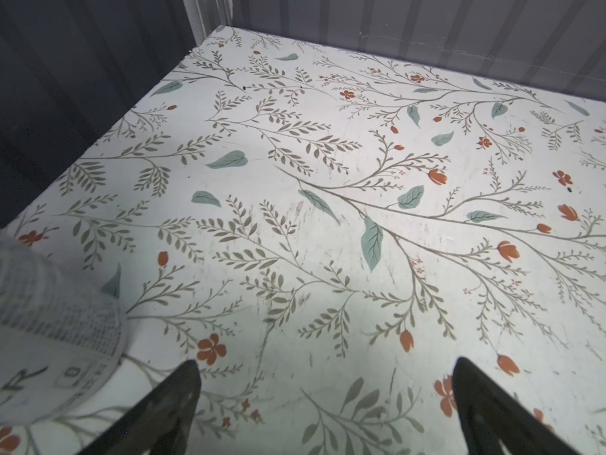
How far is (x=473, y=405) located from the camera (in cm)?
7.7

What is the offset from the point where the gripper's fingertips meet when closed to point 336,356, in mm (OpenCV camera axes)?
(11, 15, 45)

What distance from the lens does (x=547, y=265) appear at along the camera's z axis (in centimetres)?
16.4

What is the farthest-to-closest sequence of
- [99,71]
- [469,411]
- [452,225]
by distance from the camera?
[99,71]
[452,225]
[469,411]

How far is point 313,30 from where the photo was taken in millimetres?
361

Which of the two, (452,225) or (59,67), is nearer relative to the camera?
(452,225)

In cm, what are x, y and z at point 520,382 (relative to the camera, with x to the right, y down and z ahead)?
(12.0, 7.9, 12.9)

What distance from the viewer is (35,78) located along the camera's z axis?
0.711 feet

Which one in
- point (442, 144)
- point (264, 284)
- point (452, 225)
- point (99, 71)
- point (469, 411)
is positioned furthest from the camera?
point (99, 71)

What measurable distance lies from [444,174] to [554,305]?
0.12m

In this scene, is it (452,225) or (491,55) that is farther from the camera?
(491,55)

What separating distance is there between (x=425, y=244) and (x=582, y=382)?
0.353ft

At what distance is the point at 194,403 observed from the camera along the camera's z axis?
0.315 ft

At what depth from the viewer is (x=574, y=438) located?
0.379ft

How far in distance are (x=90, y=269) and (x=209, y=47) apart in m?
0.26

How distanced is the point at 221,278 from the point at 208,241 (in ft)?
0.09

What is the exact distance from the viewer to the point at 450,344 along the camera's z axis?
140 mm

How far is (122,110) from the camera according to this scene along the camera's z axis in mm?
287

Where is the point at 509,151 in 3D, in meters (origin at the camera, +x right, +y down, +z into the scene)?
(0.197, -0.068, 0.225)

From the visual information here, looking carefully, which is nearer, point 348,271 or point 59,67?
point 348,271

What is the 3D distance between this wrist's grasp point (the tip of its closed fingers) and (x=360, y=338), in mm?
56

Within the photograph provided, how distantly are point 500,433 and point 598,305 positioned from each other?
0.16m

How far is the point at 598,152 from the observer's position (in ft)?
0.74

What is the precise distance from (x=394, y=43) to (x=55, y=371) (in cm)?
43.0

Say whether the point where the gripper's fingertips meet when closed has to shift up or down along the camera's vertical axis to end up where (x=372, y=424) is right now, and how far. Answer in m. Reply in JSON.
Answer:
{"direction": "down", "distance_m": 0.039}

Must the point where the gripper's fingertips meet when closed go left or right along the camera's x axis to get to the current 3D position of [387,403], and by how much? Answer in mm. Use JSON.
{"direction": "right", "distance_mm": 36}

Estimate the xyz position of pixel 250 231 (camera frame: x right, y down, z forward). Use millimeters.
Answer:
(-35, 3, 180)
